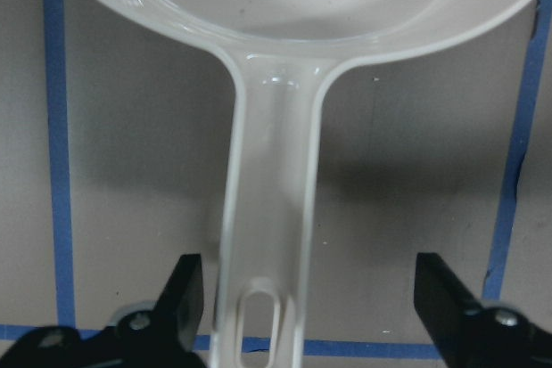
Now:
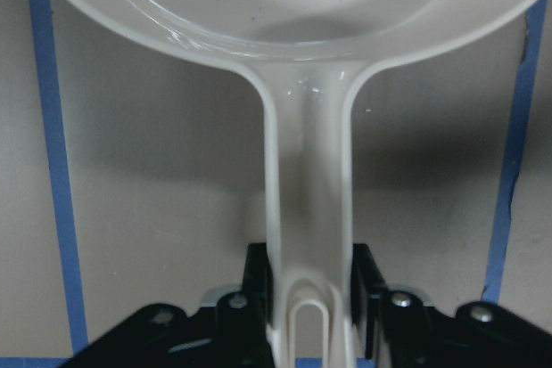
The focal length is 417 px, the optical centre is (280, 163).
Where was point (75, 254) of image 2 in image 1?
[68, 215]
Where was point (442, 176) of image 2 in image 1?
[448, 152]
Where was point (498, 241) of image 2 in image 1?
[503, 224]
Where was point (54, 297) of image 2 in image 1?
[43, 260]
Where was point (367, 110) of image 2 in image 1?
[375, 78]
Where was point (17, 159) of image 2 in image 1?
[16, 112]
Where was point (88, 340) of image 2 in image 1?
[75, 309]
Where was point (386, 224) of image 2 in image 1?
[389, 200]
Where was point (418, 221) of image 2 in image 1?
[422, 198]
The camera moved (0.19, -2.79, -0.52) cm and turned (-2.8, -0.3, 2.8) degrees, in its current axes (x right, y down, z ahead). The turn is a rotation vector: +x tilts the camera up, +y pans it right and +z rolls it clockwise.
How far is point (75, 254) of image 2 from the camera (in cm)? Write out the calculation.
Match in image 1: (68, 215)
Lens distortion: small
Corrected for the turn = (68, 215) rotated by (2.8, 0.3, -2.8) degrees = (74, 204)
Shift in y = 204 - 254 = -50 px
Pixels from centre = 204 - 163 = 41 px
Depth = (focal length * move down - pixels from centre * move ahead) / shift = (417 * (-2.79) - 41 * (-0.52)) / (-50) = (-1163.43 - (-21.32)) / (-50) = -1142.11 / (-50) = 22.8 cm
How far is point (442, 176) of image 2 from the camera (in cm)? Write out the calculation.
Match in image 1: (448, 152)
Lens distortion: small
Corrected for the turn = (448, 152) rotated by (2.8, 0.3, -2.8) degrees = (450, 123)
Shift in y = 123 - 176 = -53 px
Pixels from centre = 123 - 163 = -40 px
Depth = (focal length * move down - pixels from centre * move ahead) / shift = (417 * (-2.79) - (-40) * (-0.52)) / (-53) = (-1163.43 - 20.8) / (-53) = -1184.23 / (-53) = 22.3 cm
